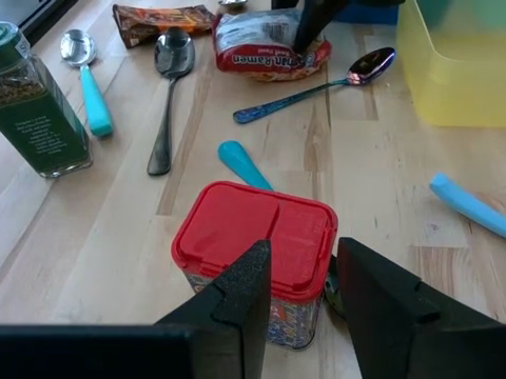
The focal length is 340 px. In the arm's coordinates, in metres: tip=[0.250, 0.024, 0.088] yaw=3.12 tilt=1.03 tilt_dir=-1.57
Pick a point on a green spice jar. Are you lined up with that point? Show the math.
Green spice jar: at (23, 105)
Spot straight below the gripper: (303, 287)
Gap right in the picture ≈ -0.181 m
Gap up in the picture ≈ 0.136 m
Picture right, in the arm's axes = (cos(yaw), sin(yaw)) = (cos(3.12), sin(3.12)) = (-1.000, 0.022)
Picture up, in the arm's axes = (-sin(yaw), cos(yaw)) = (-0.022, -1.000)
Move = gap right · picture right + gap up · picture up = -0.181 · (-1.000, 0.022) + 0.136 · (-0.022, -1.000) = (0.178, -0.140) m
New position = tip + move = (0.250, 0.024) + (0.178, -0.140) = (0.428, -0.116) m
Length of the move = √(0.178² + (-0.140)²) = 0.226 m
Lined up (within 0.02 m)? 0.226 ≥ 0.02, so no
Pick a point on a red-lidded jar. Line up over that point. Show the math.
Red-lidded jar: at (234, 223)
Spot straight below the gripper: (303, 287)
Gap right in the picture ≈ -0.028 m
Gap up in the picture ≈ 0.028 m
Picture right, in the arm's axes = (cos(yaw), sin(yaw)) = (cos(3.12), sin(3.12)) = (-1.000, 0.022)
Picture up, in the arm's axes = (-sin(yaw), cos(yaw)) = (-0.022, -1.000)
Move = gap right · picture right + gap up · picture up = -0.028 · (-1.000, 0.022) + 0.028 · (-0.022, -1.000) = (0.027, -0.029) m
New position = tip + move = (0.250, 0.024) + (0.027, -0.029) = (0.277, -0.005) m
Length of the move = √(0.027² + (-0.029)²) = 0.040 m
Lined up to begin with (within 0.02 m)? 0.040 ≥ 0.02, so no
